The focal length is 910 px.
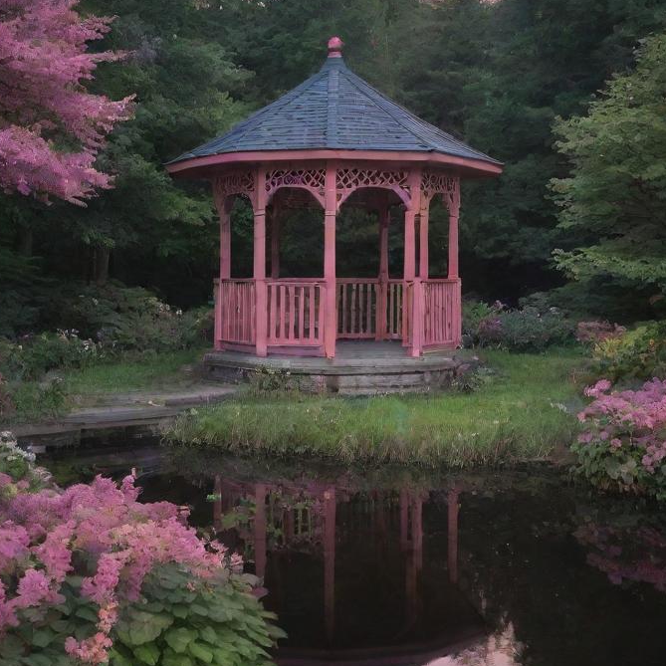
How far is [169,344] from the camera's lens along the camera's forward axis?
15.0m

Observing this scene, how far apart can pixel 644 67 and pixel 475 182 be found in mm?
11343

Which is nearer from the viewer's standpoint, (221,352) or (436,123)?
(221,352)

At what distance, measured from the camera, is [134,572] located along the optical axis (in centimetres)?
368

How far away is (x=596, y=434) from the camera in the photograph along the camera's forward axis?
7.75 m

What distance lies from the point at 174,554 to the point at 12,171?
557 cm

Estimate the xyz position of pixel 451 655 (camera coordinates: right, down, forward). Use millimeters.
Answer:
(598, 1626, 4630)

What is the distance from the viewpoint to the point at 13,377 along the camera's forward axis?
10383 millimetres

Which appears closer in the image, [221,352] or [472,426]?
[472,426]

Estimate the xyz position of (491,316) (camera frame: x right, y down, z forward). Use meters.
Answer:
(2.97, -0.32, 17.08)

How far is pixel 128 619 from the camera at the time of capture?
3.69 metres

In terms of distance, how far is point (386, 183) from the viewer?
1159 centimetres

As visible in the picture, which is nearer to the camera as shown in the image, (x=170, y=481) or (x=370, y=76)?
(x=170, y=481)

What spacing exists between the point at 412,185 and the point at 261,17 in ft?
47.5

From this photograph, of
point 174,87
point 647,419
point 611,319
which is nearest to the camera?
point 647,419

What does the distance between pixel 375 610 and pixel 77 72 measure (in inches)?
223

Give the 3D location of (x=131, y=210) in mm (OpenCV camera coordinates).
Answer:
(-3234, -1971, 14609)

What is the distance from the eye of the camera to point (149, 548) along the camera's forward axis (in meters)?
3.77

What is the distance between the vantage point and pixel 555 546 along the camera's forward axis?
6269 mm

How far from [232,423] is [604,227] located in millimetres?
4848

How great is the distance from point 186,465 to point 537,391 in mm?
4605

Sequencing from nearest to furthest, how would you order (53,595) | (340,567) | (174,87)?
1. (53,595)
2. (340,567)
3. (174,87)

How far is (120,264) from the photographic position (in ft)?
71.8
